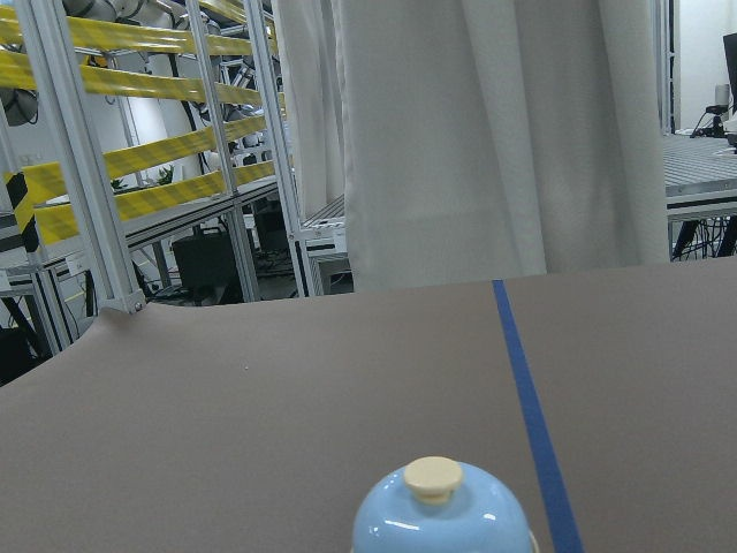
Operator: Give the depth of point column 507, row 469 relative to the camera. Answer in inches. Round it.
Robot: 10 in
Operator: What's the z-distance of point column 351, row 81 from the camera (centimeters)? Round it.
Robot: 102 cm
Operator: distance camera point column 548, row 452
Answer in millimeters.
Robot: 257 mm
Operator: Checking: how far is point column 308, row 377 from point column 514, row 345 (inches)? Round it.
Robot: 6 in
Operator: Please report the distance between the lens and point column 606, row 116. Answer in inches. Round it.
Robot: 38 in
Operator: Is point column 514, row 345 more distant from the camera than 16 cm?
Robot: yes
